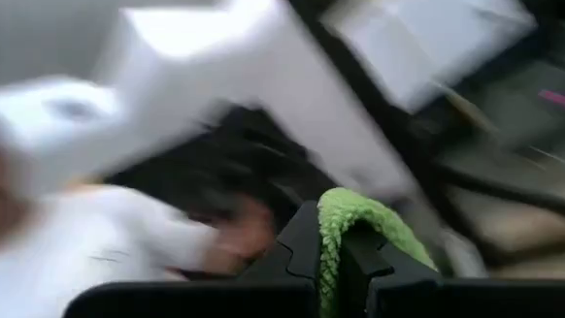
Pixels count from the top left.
Input: What's the length of the vector from the surface at (315, 214) to the green cloth at pixel (346, 224) (cm)?
Output: 1.3 centimetres
Input: Please report the distance between the lens and the green cloth at pixel (346, 224). I need it in cm.
Output: 8.1 centimetres
Input: Depth reading at the surface at (405, 265) (cm)?
Output: 6.2 centimetres
